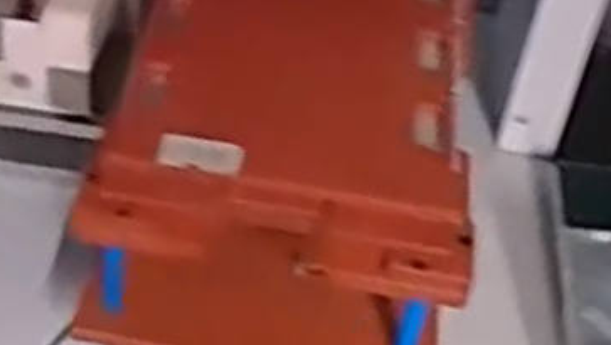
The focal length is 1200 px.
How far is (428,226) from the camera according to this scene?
570mm

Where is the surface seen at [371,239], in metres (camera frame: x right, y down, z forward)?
(0.030, 0.031, 0.572)

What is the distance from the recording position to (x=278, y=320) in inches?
25.61

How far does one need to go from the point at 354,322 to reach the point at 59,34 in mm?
220

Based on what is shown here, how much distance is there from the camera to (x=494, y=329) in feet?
2.39

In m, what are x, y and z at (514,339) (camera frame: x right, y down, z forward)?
(0.118, 0.095, 0.724)

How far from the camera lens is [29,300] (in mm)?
701

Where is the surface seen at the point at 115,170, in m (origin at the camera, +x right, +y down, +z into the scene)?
(-0.091, 0.000, 0.571)

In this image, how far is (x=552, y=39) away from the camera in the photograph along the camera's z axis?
2.529 feet

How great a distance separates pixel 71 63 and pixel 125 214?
110 mm

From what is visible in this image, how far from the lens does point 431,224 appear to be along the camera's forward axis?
57.0 centimetres

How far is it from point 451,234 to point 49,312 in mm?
253

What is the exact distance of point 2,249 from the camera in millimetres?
713

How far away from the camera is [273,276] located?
650 millimetres

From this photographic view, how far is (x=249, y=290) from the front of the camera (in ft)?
2.13
